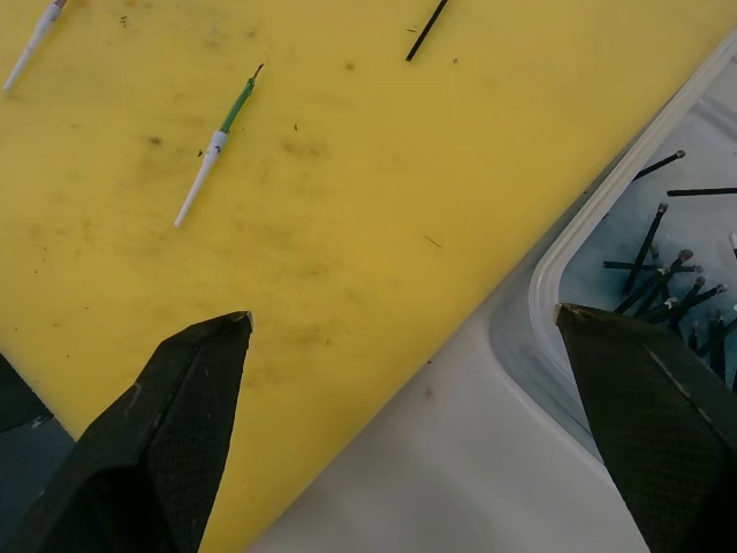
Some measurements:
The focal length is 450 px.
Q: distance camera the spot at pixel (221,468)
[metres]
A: Around 0.083 m.
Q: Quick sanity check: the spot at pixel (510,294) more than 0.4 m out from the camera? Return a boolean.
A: False
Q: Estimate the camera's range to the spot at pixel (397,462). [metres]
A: Its depth is about 0.164 m.
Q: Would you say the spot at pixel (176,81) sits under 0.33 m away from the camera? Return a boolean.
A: True
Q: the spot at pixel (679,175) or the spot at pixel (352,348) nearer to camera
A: The nearer one is the spot at pixel (352,348).
